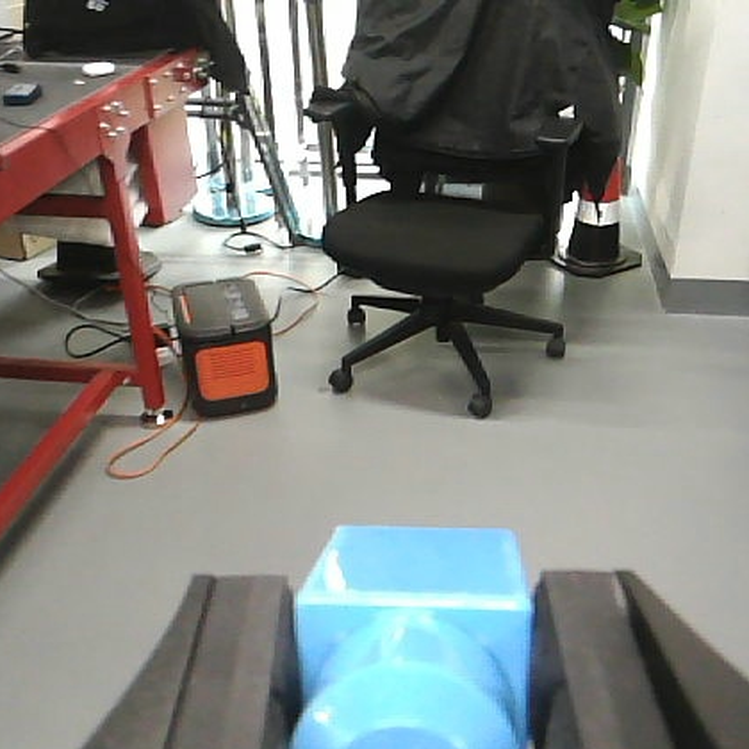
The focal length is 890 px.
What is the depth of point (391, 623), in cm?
10.3
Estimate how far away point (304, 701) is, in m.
0.103
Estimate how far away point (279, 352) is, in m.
2.438
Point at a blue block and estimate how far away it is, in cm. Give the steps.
Pixel: (412, 616)
Edges: (302, 674), (526, 680)
Size in pixels = sqrt((526 - 302)^2 + (680 - 674)^2) = 224 px
Physical size ≈ 2.6 cm
Distance = focal length * physical size / size in pixels = 890 * 2.6 / 224 = 10.3 cm
